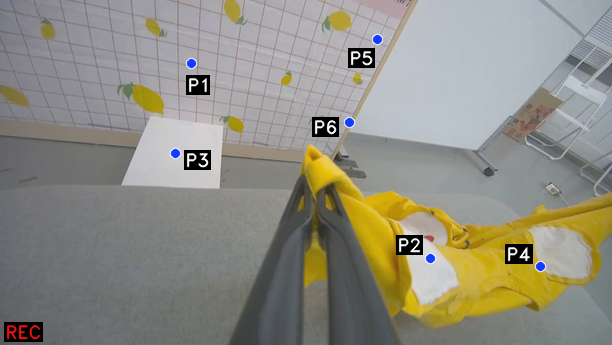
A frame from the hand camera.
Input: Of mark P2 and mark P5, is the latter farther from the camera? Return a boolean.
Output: True
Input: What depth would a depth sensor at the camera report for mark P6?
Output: 92.8 cm or so.
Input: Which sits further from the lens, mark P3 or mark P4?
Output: Probably mark P3.
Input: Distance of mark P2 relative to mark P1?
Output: approx 72.0 cm
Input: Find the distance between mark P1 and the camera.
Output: Its depth is about 64.3 cm.
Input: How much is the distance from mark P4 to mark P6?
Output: About 73.5 cm.
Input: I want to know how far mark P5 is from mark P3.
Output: Just about 69.6 cm.
